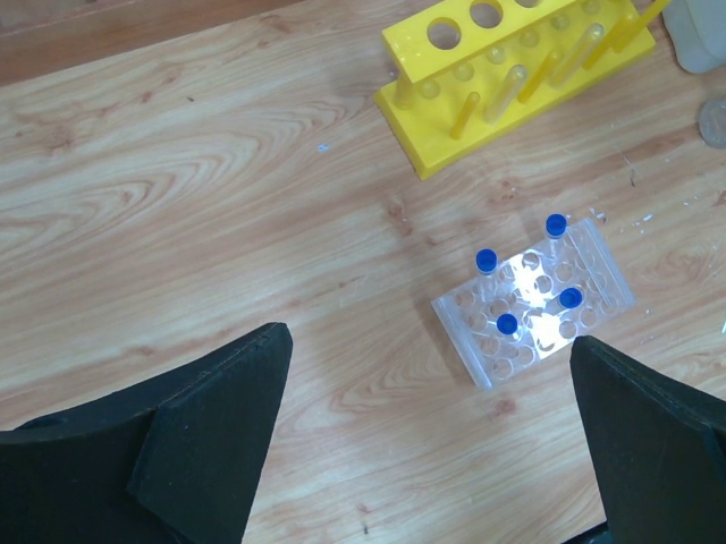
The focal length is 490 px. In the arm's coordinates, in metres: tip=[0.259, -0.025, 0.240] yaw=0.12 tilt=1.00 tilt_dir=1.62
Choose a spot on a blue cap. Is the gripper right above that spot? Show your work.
Blue cap: pixel (507, 323)
Where the gripper would land: (397, 337)
Offset right in the image ≈ 0.065 m
Offset up in the image ≈ 0.009 m
Image right, in the arm's axes = (cos(yaw), sin(yaw)) = (cos(0.12), sin(0.12)) = (0.993, 0.120)
Image up, in the arm's axes = (-sin(yaw), cos(yaw)) = (-0.120, 0.993)
Move = offset right × image right + offset up × image up = 0.065 × (0.993, 0.120) + 0.009 × (-0.120, 0.993) = (0.063, 0.017) m
Target = tip + move = (0.259, -0.025) + (0.063, 0.017) = (0.322, -0.008) m
Length of the move = √(0.063² + 0.017²) = 0.065 m
Lined up (within 0.02 m)? 0.065 ≥ 0.02, so no
